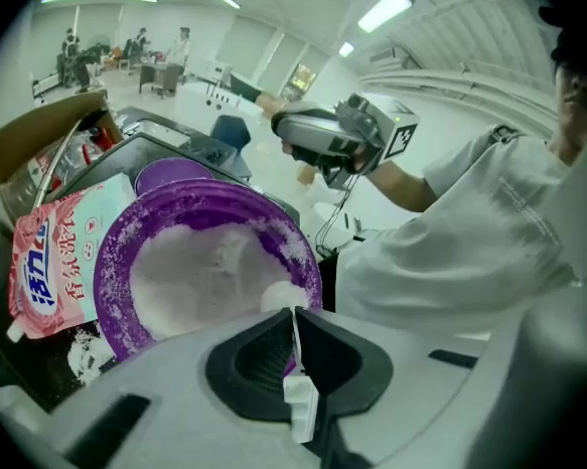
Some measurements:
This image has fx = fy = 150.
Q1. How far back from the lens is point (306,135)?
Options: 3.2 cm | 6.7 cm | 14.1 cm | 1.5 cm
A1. 14.1 cm

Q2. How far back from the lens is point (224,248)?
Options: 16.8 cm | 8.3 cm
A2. 16.8 cm

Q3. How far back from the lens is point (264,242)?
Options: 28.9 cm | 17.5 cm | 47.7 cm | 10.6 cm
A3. 17.5 cm

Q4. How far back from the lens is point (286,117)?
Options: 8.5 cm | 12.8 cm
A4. 12.8 cm

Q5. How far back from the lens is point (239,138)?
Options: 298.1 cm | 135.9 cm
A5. 135.9 cm

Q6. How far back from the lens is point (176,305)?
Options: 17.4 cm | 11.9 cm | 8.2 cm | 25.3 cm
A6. 11.9 cm

